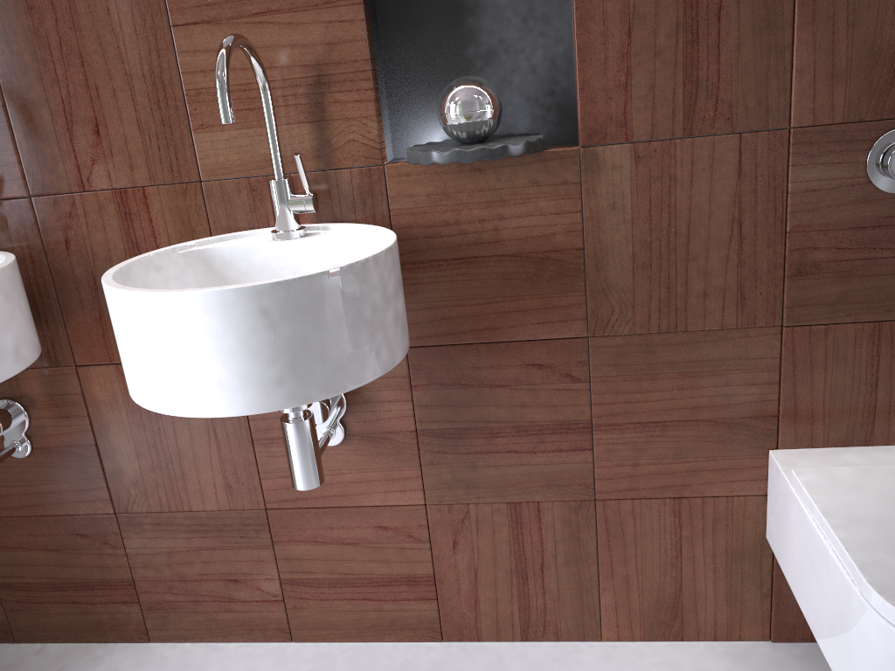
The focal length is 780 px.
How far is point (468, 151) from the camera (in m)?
1.23
